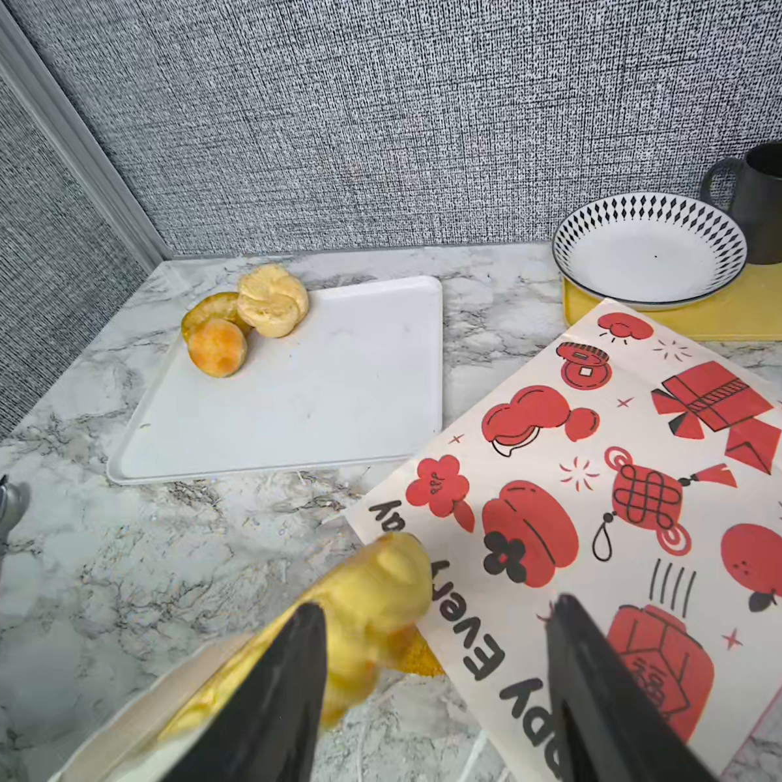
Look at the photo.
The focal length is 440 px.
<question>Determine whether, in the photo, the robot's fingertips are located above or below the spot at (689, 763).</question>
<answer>above</answer>
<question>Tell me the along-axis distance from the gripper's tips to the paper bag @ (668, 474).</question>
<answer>about 15.1 centimetres</answer>
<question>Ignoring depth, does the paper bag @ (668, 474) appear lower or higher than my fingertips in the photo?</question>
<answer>higher</answer>
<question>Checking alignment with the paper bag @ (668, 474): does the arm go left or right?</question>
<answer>right</answer>
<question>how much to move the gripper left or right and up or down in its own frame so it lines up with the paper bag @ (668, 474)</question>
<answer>14.0 centimetres to the right / 7.7 centimetres down</answer>
